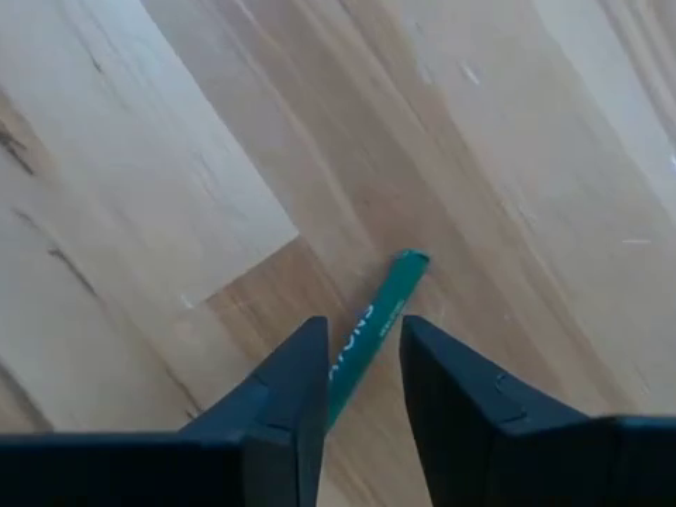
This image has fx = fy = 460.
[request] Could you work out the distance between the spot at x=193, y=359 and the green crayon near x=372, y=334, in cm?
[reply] 5.1 centimetres
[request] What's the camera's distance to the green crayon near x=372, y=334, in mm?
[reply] 126 millimetres
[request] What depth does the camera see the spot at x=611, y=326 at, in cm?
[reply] 13.2 centimetres
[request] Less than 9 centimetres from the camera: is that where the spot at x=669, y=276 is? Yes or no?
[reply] No
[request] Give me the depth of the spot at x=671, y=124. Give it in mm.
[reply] 131 millimetres
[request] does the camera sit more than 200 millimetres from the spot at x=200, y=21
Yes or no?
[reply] No
